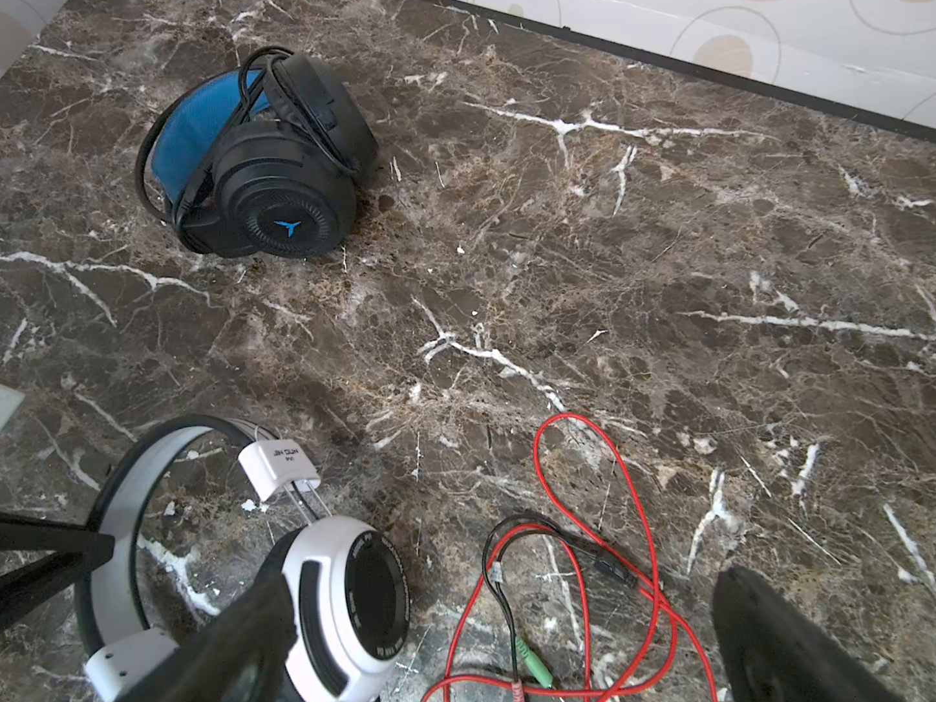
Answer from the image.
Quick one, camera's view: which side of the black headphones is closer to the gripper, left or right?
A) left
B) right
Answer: B
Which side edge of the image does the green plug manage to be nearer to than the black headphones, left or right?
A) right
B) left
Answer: A
